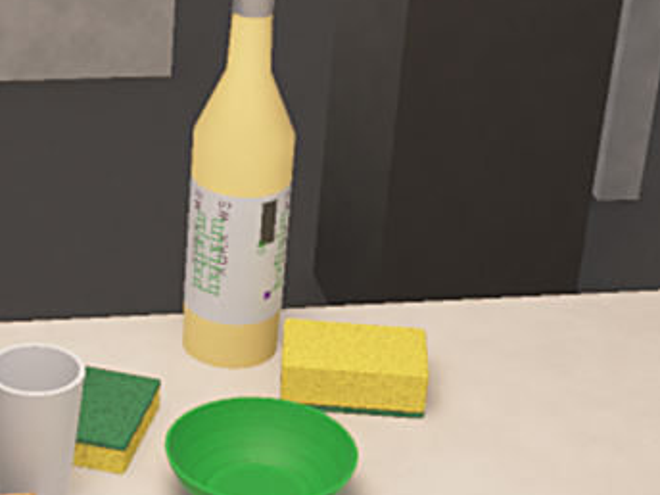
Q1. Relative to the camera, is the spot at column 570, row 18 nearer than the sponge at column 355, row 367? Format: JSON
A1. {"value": false}

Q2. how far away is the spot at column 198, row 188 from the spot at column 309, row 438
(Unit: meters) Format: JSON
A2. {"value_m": 0.21}

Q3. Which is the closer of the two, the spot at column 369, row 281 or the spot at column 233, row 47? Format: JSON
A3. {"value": "spot at column 233, row 47"}

